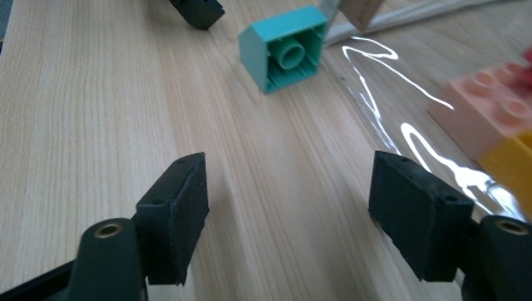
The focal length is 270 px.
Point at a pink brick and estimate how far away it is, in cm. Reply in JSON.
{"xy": [488, 95], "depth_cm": 10.7}
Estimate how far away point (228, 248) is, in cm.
9.8
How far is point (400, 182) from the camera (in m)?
0.074
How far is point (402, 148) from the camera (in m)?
0.119
